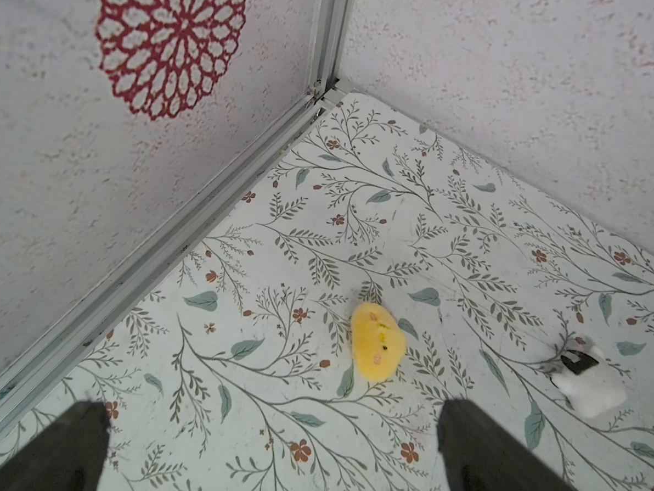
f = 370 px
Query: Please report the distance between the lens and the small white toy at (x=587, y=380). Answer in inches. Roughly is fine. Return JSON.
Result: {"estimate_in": 12}
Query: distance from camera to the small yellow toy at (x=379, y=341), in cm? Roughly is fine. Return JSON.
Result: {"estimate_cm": 32}
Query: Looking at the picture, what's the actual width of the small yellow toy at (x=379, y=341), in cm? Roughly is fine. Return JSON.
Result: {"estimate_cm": 5}
